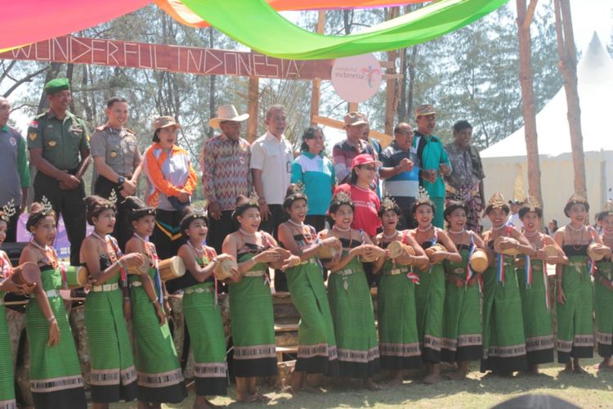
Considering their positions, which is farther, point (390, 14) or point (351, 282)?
point (390, 14)

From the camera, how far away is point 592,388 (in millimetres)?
6504

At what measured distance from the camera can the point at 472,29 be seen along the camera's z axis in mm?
38406

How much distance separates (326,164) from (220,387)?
8.22 ft

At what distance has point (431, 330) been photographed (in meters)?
6.56

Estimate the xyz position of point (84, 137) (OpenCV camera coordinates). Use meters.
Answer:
(-1.83, -0.55, 6.36)

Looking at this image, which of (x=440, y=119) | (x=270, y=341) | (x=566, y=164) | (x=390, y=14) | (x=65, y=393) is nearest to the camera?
(x=65, y=393)

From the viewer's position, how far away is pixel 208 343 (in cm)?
550

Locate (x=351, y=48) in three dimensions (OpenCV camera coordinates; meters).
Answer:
(0.22, -0.76, 3.78)

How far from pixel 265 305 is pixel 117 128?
6.70 ft

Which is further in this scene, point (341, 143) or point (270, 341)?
point (341, 143)

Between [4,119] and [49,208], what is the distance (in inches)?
56.3

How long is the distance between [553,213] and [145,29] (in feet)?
52.8

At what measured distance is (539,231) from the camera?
7031mm

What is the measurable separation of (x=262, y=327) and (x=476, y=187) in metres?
3.17

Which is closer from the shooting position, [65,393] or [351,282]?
[65,393]

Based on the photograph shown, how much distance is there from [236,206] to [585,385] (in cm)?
338

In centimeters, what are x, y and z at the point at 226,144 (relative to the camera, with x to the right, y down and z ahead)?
(-70, -53, 681)

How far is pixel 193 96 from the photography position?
3000 cm

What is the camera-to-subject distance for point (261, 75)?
9.68 metres

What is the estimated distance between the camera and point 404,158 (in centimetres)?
733

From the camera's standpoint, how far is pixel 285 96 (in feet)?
40.4

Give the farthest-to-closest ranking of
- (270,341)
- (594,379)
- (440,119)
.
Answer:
(440,119) > (594,379) > (270,341)
